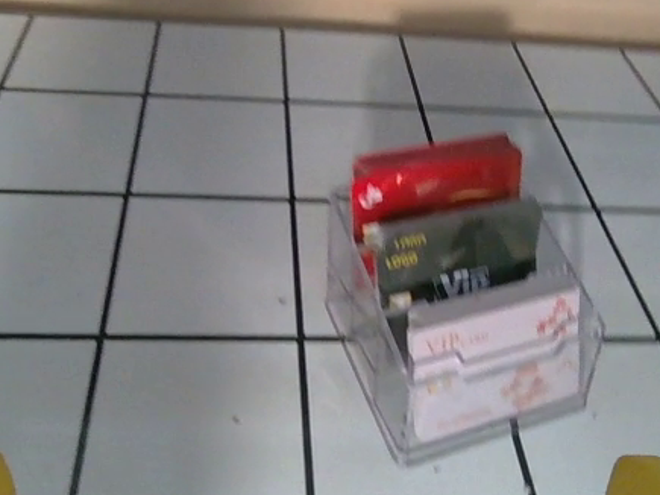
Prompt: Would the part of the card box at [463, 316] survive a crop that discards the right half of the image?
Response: no

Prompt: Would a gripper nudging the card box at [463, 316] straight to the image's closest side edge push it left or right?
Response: right

